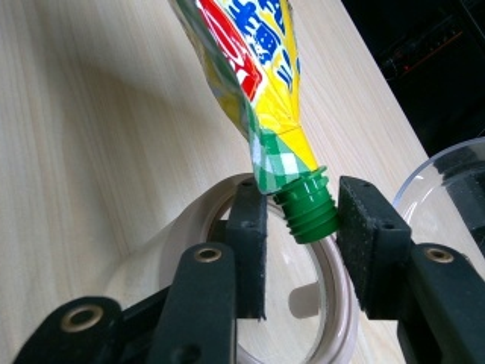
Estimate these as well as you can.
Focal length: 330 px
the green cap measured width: 14 mm
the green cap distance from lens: 90 mm
